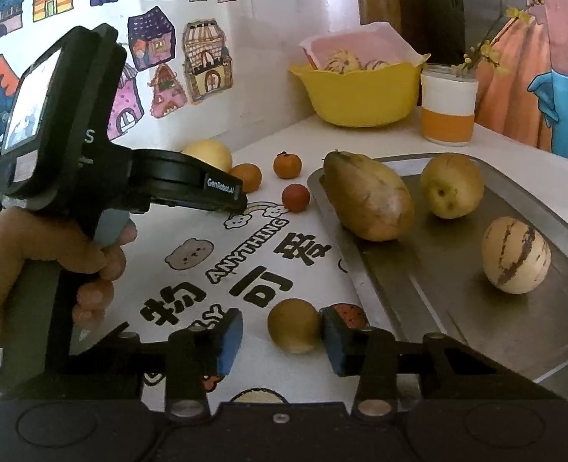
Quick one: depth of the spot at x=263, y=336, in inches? 6.6 inches
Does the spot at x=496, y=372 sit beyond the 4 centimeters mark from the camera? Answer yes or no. yes
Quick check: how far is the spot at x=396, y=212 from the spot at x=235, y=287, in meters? 0.114 meters
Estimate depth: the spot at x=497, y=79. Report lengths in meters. 0.544 meters
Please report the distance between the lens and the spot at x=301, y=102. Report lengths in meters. 0.515 meters
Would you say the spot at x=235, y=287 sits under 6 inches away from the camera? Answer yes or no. no
